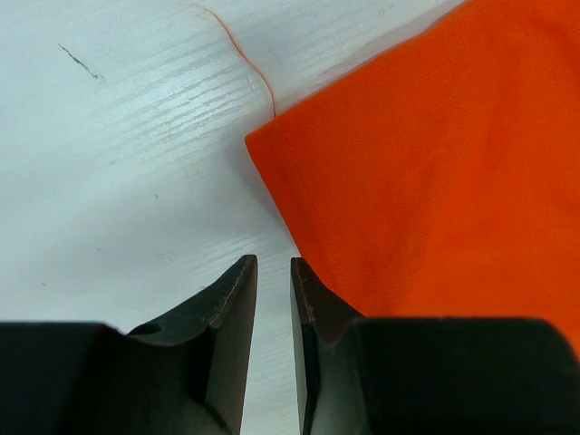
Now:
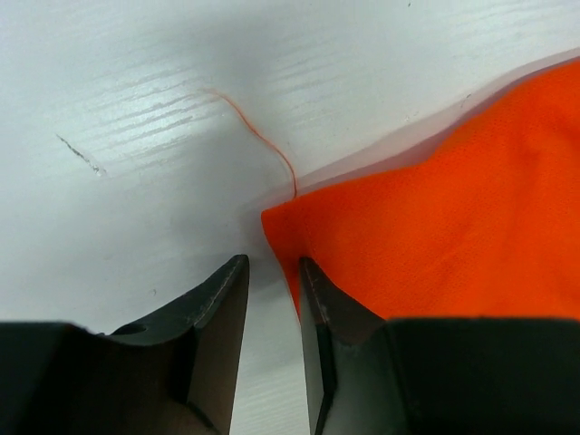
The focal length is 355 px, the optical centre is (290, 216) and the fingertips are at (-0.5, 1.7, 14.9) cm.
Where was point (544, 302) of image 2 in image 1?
[539, 213]
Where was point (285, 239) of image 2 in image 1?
[270, 161]
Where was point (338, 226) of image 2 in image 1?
[318, 143]
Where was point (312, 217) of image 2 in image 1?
[292, 135]
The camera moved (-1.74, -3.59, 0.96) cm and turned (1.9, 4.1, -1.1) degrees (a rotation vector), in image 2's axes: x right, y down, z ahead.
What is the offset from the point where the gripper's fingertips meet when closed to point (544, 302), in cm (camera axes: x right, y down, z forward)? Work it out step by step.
Same point in image 1: (539, 213)
Lens distortion: small
Corrected for the turn = (539, 213) rotated by (-1.9, -4.1, 1.1) degrees = (503, 229)
Parallax in y = 229 - 302 = -73 px
Pixels from centre = 229 - 216 = 13 px
Depth = (focal length * move down - pixels from centre * move ahead) / parallax = (355 * (-3.59) - 13 * 0.96) / (-73) = (-1274.45 - 12.48) / (-73) = -1286.93 / (-73) = 17.6 cm
Right of the camera: about 12.9 cm
Down from the camera: about 4.4 cm
Offset = (right, down, depth) - fingertips = (12.9, 4.4, 17.6) - (-0.5, 1.7, 14.9) = (13.4, 2.7, 2.7) cm
Between the fingers? no
